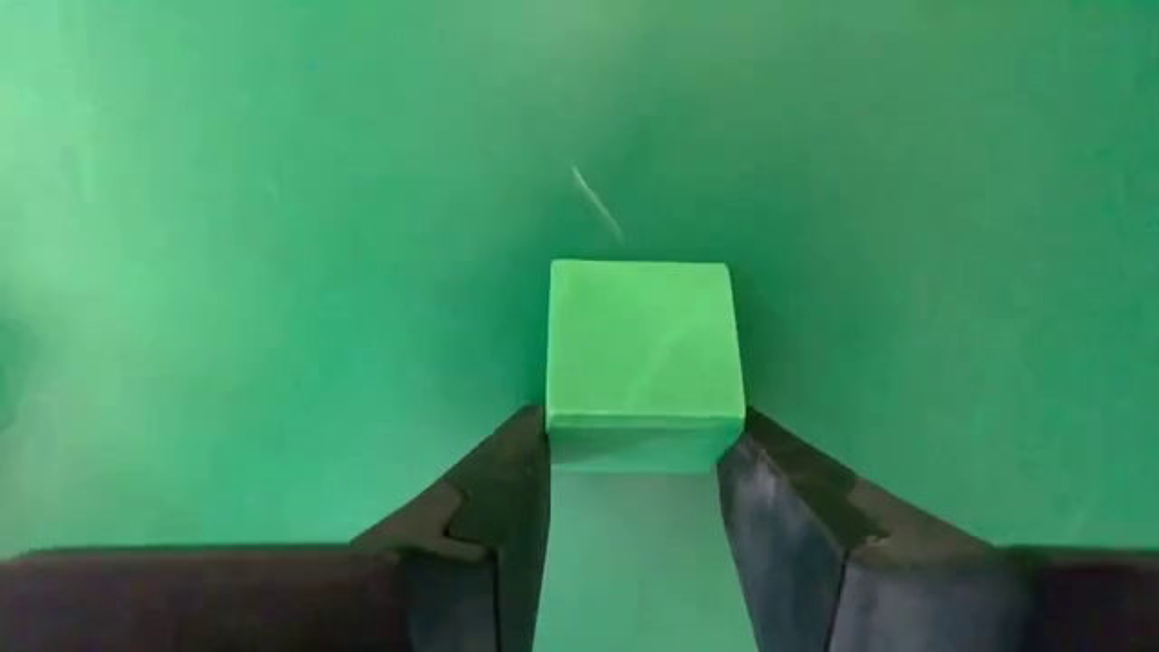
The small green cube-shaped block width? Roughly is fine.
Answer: approx. 30 millimeters
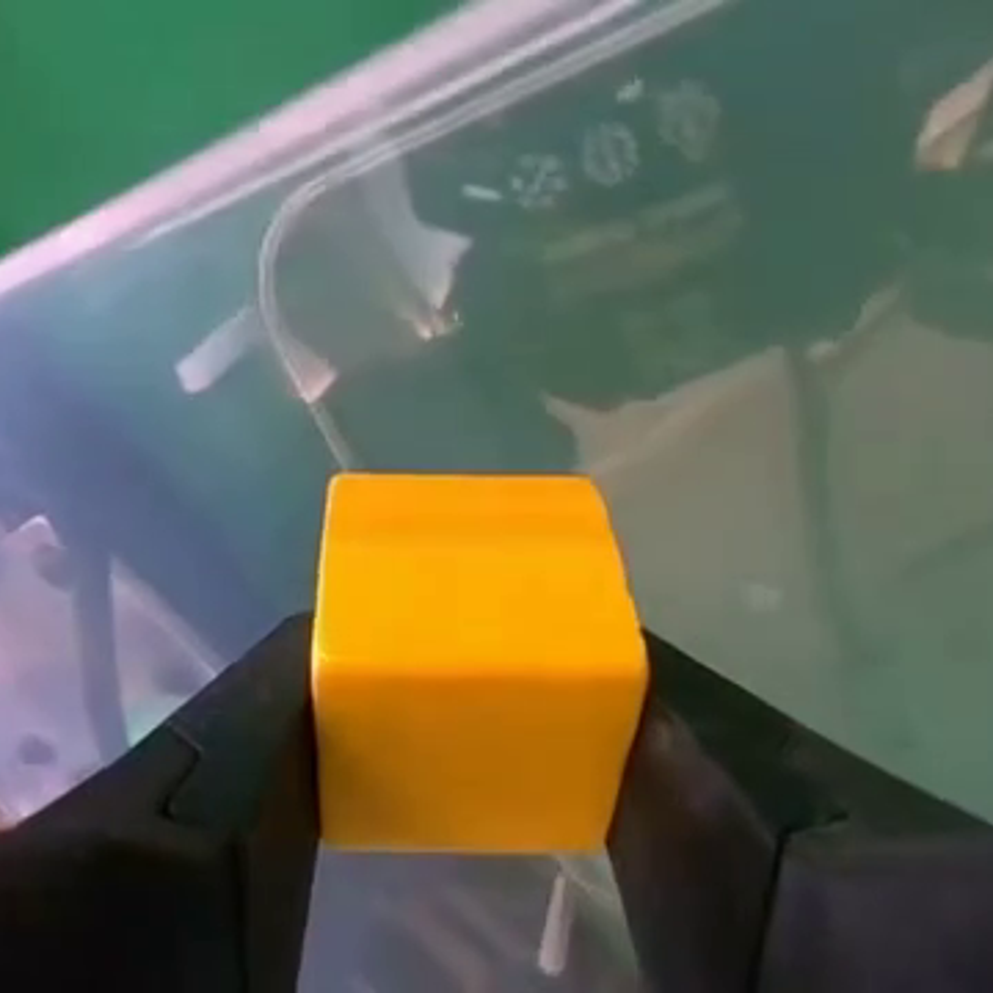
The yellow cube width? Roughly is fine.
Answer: approx. 30 millimeters
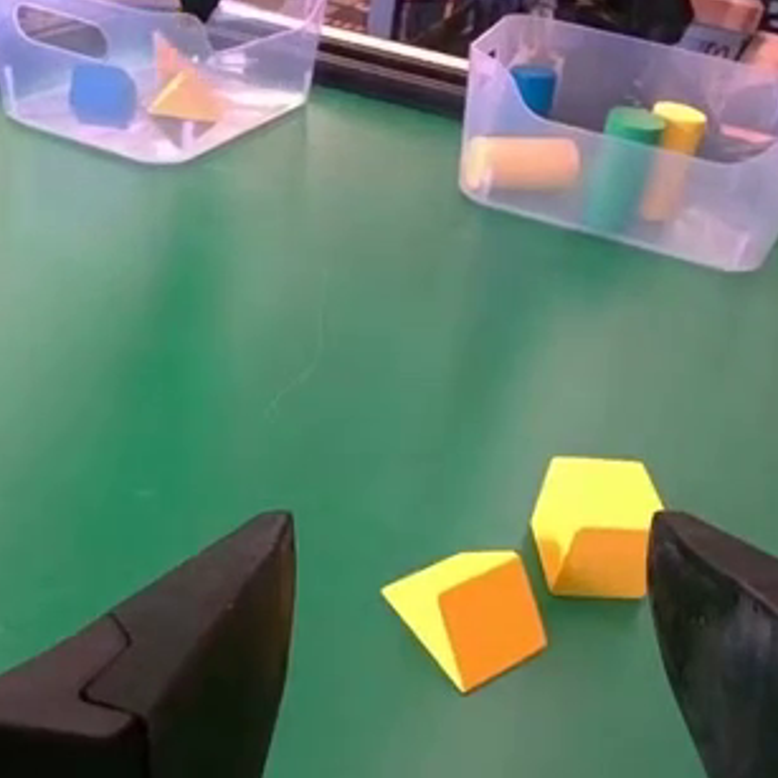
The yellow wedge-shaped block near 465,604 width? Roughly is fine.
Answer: approx. 33 millimeters
